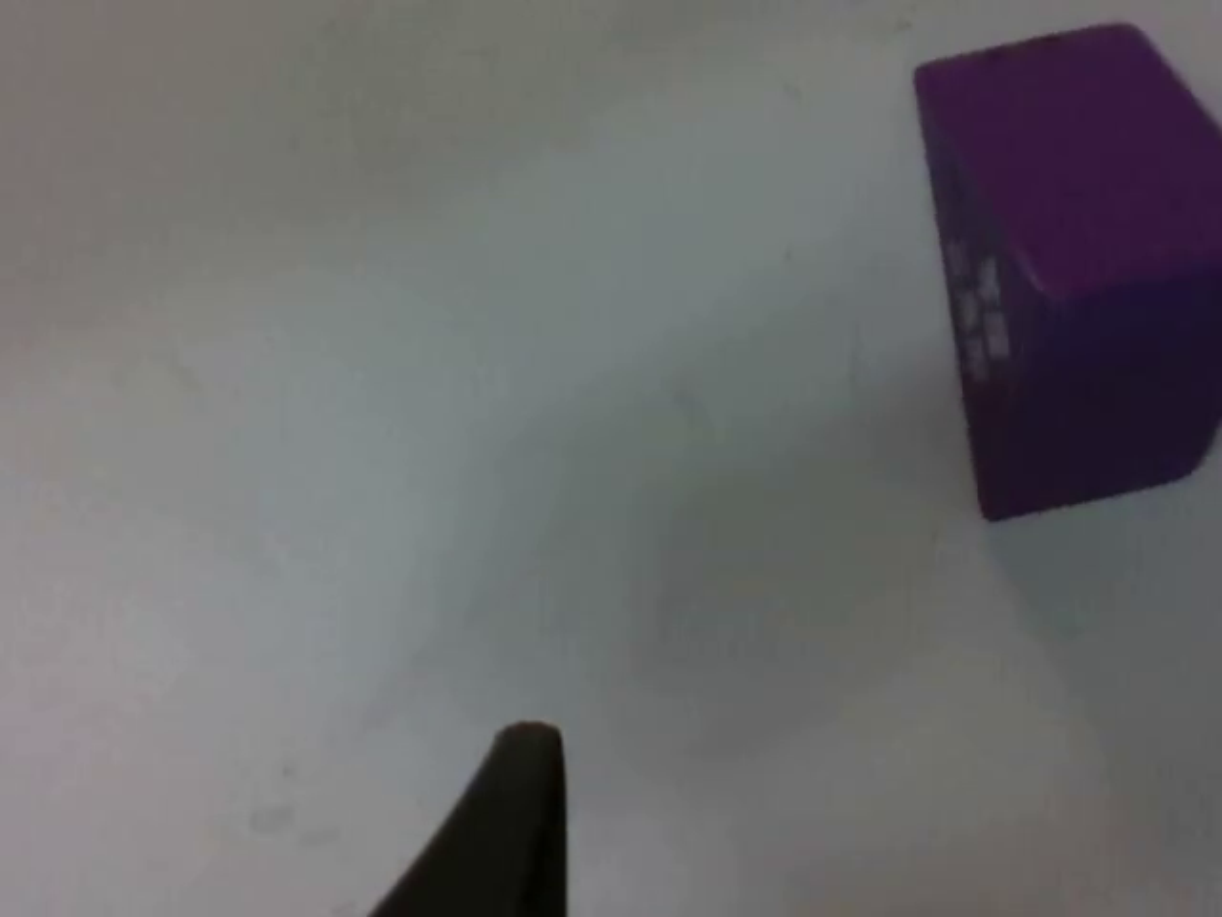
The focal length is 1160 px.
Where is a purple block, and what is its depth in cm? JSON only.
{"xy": [1075, 157], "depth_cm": 13.1}
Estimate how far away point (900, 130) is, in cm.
14.8
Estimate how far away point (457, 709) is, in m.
0.15
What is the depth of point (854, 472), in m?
0.15
